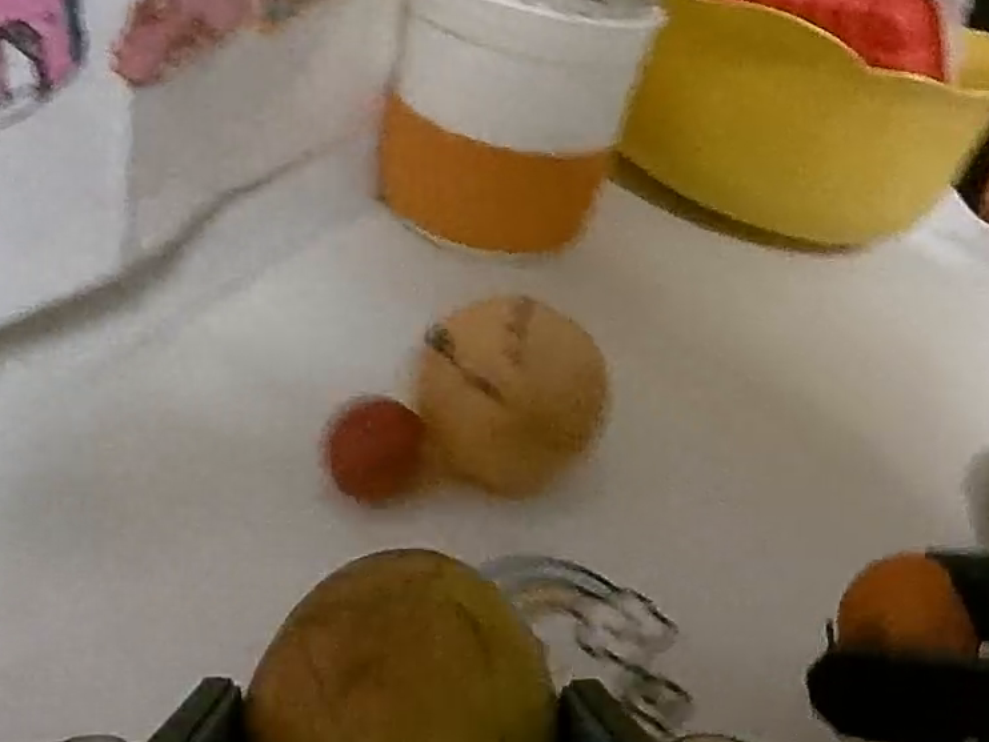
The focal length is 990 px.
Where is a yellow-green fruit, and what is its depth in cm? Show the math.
Position in the image: (403, 693)
Endpoints: (247, 737), (553, 737)
Size in pixels = 553 − 247 = 306 px
True size ≈ 4.4 cm
Distance from the camera = focal length × true size ÷ size in pixels = 990 × 4.4 ÷ 306 = 14.2 cm
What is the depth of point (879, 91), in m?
0.295
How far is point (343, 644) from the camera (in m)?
0.138
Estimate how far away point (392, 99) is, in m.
0.319
